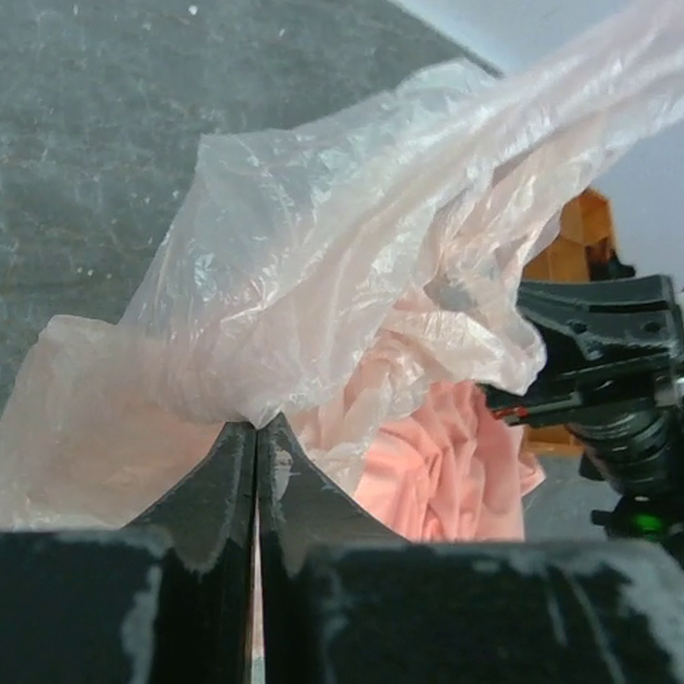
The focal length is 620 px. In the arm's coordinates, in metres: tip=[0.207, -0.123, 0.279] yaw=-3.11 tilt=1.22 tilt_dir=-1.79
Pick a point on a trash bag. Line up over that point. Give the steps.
Trash bag: pixel (324, 299)
Spot straight below the gripper: (1, 475)
Error right in the picture ~ 0.017 m
Error up in the picture ~ 0.032 m
Picture right, in the arm's axes = (cos(yaw), sin(yaw)) = (cos(-3.11), sin(-3.11)) = (-1.000, -0.032)
Picture up, in the arm's axes = (-sin(yaw), cos(yaw)) = (0.032, -1.000)
Move = error right * picture right + error up * picture up = 0.017 * (-1.000, -0.032) + 0.032 * (0.032, -1.000) = (-0.016, -0.033) m
Target = tip + move = (0.207, -0.123) + (-0.016, -0.033) = (0.191, -0.156) m
Length of the move = sqrt((-0.016)**2 + (-0.033)**2) = 0.037 m
Lined up to begin with (within 0.02 m)? 0.037 >= 0.02, so no
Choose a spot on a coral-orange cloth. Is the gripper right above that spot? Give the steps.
Coral-orange cloth: pixel (449, 478)
Spot straight below the gripper: (1, 475)
Error right in the picture ~ 0.366 m
Error up in the picture ~ 0.003 m
Picture right, in the arm's axes = (cos(yaw), sin(yaw)) = (cos(-3.11), sin(-3.11)) = (-1.000, -0.032)
Picture up, in the arm's axes = (-sin(yaw), cos(yaw)) = (0.032, -1.000)
Move = error right * picture right + error up * picture up = 0.366 * (-1.000, -0.032) + 0.003 * (0.032, -1.000) = (-0.366, -0.015) m
Target = tip + move = (0.207, -0.123) + (-0.366, -0.015) = (-0.159, -0.138) m
Length of the move = sqrt((-0.366)**2 + (-0.015)**2) = 0.366 m
Lined up (within 0.02 m)? 0.366 >= 0.02, so no
